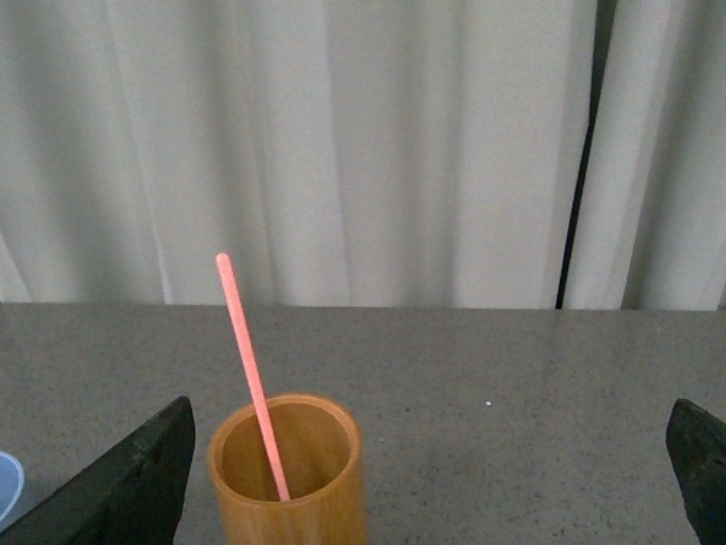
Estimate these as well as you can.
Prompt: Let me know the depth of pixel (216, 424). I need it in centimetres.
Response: It's roughly 49.5 centimetres from the lens.

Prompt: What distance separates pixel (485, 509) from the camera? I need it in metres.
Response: Close to 0.408 metres.

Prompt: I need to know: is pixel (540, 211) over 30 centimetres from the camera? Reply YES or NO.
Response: YES

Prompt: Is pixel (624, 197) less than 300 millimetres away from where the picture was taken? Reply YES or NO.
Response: NO

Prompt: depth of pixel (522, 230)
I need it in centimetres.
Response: 59.7 centimetres.

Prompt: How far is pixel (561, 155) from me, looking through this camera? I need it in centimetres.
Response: 55.1 centimetres, roughly.

